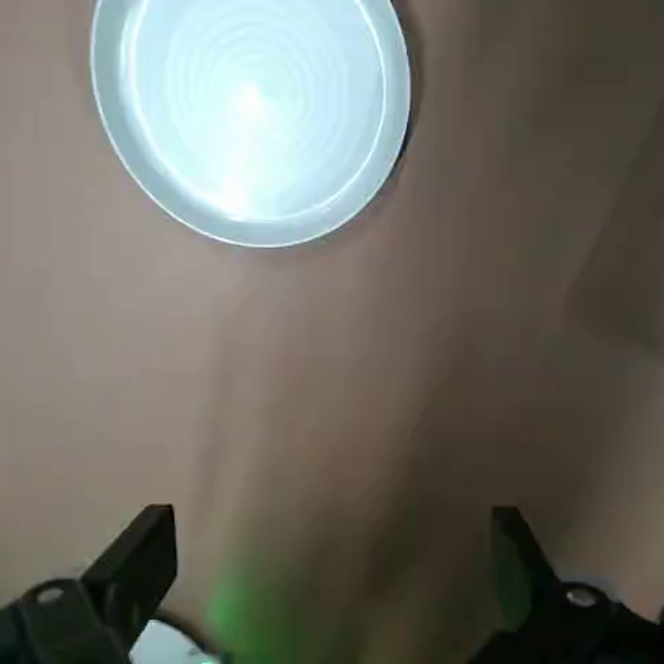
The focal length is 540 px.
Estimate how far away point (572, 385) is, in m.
0.422
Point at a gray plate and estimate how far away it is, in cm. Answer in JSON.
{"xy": [252, 111], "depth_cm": 32.7}
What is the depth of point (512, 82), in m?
0.319
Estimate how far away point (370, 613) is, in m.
0.572
